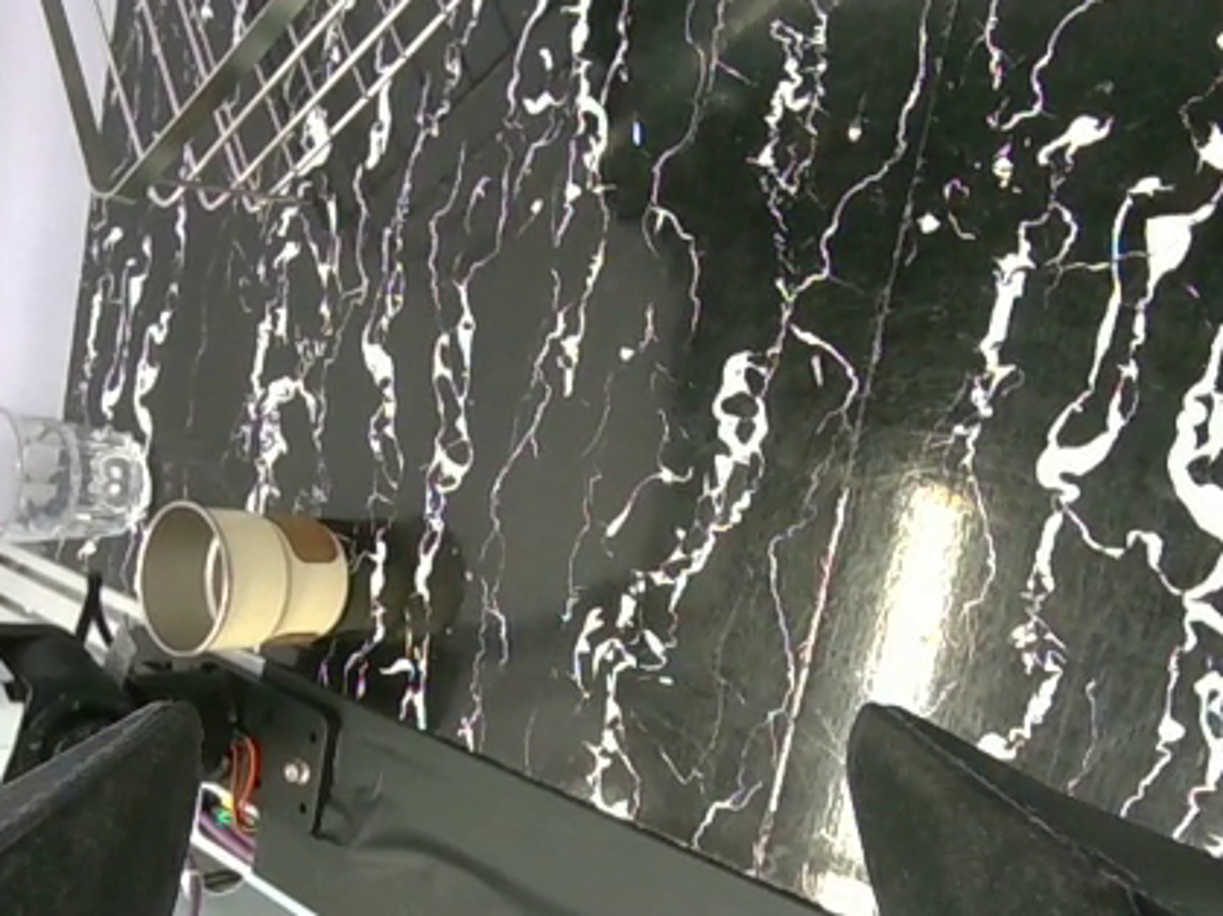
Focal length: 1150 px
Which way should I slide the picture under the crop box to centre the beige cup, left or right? Right.
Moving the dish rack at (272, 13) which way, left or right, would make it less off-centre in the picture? Right.
